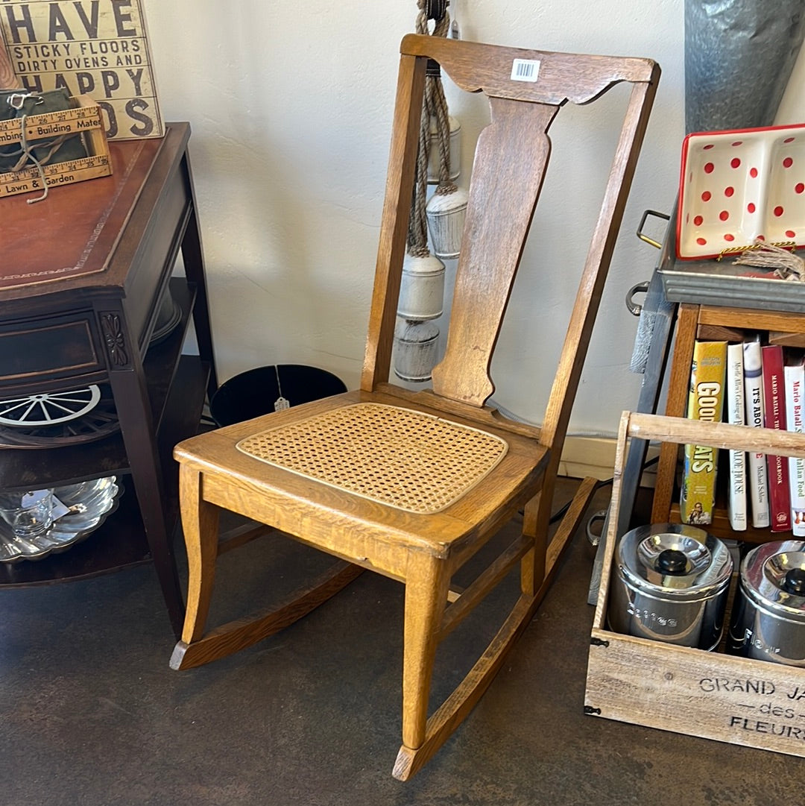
the depth at the red book spine at (779, 423)?
A. 0.82 m
B. 1.80 m
C. 8.62 m
D. 3.94 m
B
the depth at the white metal bucket at (446, 221)?
A. 1.93 m
B. 3.66 m
A
the depth at the chair back post at (598, 259)?
A. 15.14 m
B. 3.55 m
C. 1.72 m
D. 7.33 m
C
